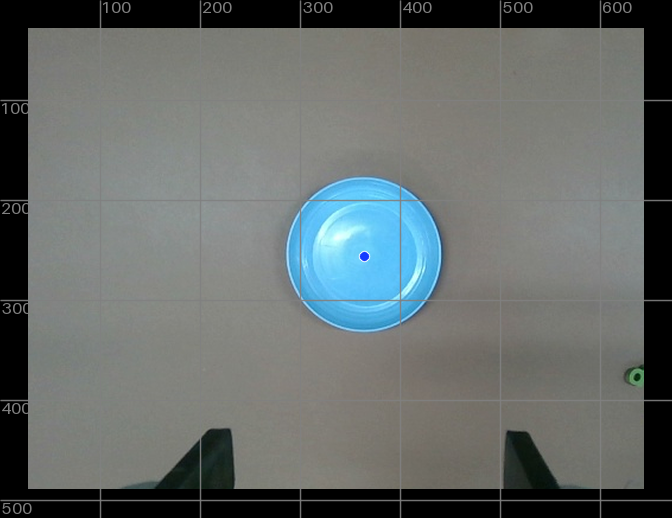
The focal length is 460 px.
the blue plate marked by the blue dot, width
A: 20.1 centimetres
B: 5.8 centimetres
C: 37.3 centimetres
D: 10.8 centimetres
A
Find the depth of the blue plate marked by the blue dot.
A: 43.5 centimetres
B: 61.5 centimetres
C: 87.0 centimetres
B
